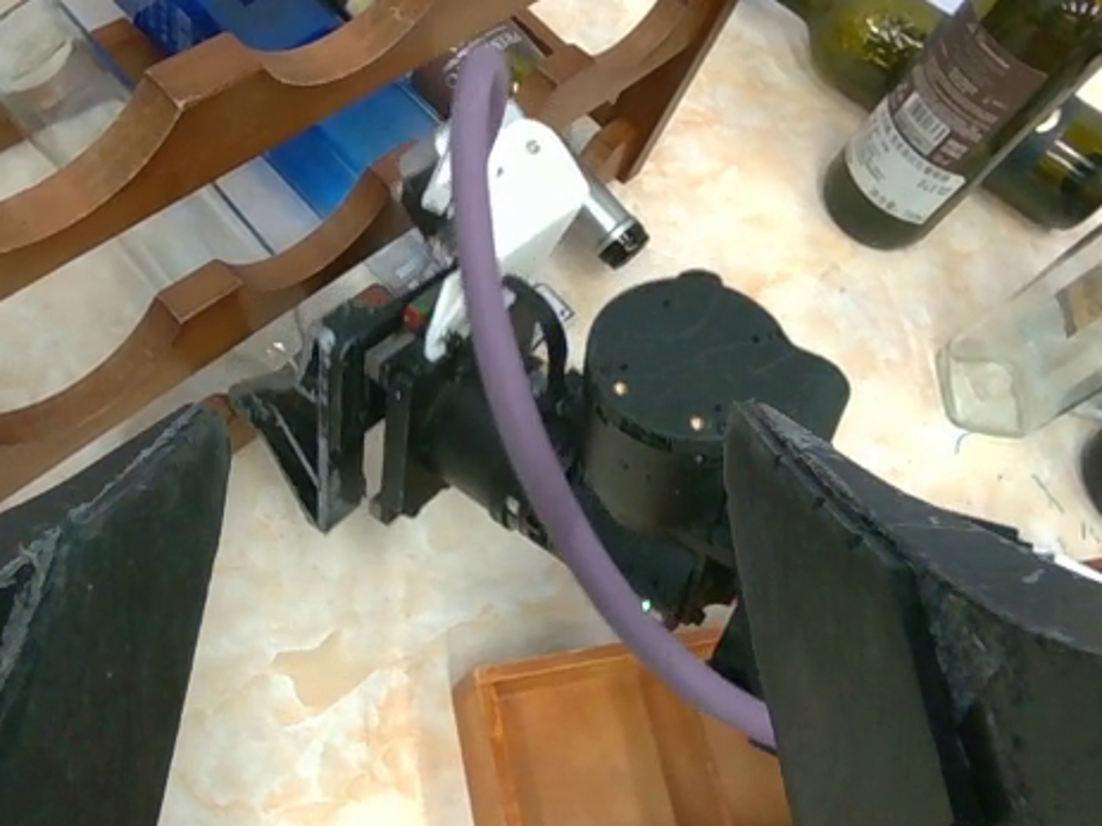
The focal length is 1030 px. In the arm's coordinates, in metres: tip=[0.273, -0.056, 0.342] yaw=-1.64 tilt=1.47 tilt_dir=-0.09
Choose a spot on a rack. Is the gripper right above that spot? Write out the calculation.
Rack: at (234, 82)
Going straight down, the gripper lands at: (307, 786)
Error right in the picture: about -0.048 m
Error up in the picture: about 0.119 m
Picture right, in the arm's axes = (cos(yaw), sin(yaw)) = (cos(-1.64), sin(-1.64)) = (-0.069, -0.998)
Picture up, in the arm's axes = (-sin(yaw), cos(yaw)) = (0.998, -0.069)
Move = error right * picture right + error up * picture up = -0.048 * (-0.069, -0.998) + 0.119 * (0.998, -0.069) = (0.122, 0.040) m
Goal = tip + move = (0.273, -0.056) + (0.122, 0.040) = (0.395, -0.016) m
Distance to move = sqrt(0.122^2 + 0.040^2) = 0.128 m
Lined up (within 0.02 m)? 0.128 >= 0.02, so no
